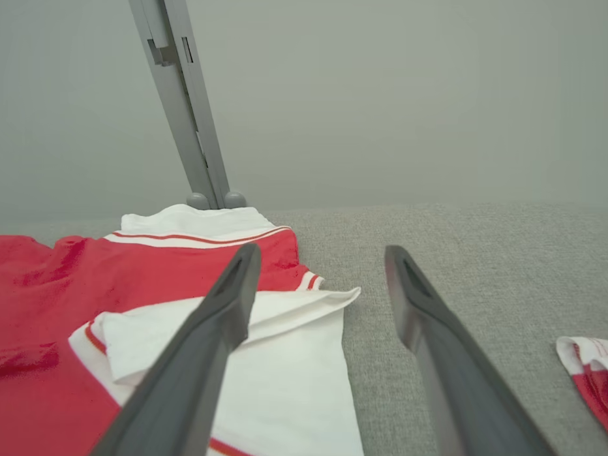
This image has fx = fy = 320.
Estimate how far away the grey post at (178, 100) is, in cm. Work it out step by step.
Real size ≈ 7.9 cm
Edges: (162, 105), (206, 92)
Apparent size = √((206 - 162)² + (105 - 92)²) = 46 px
Distance = focal length · real size / apparent size = 320 · 7.9 / 46 = 55.0 cm
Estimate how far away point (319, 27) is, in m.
0.46
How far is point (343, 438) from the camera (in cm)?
14.5
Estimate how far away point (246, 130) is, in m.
0.55
